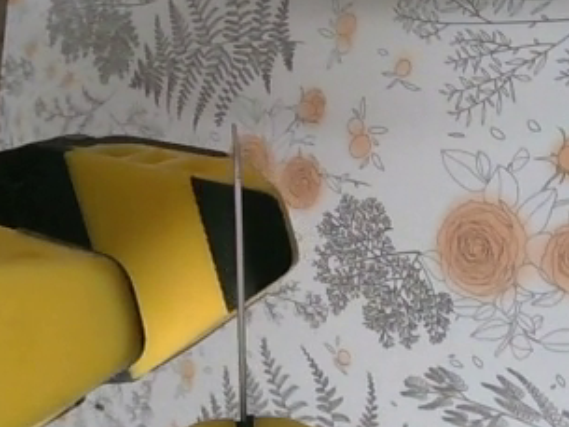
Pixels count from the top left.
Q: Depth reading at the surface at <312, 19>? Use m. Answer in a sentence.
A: It's about 0.375 m away.
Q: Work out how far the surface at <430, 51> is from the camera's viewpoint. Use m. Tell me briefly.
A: Maybe 0.325 m.
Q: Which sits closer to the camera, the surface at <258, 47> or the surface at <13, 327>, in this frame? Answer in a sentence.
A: The surface at <13, 327> is closer.
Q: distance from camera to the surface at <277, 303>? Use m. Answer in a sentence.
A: The surface at <277, 303> sits about 0.392 m away.
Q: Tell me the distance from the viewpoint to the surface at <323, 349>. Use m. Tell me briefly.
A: Around 0.369 m.
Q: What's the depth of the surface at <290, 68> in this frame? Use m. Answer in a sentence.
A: I'd estimate 0.386 m.
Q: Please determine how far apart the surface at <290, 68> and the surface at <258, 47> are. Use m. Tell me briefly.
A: ~0.030 m
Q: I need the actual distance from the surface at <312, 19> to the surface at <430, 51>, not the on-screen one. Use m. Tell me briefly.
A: Roughly 0.076 m.
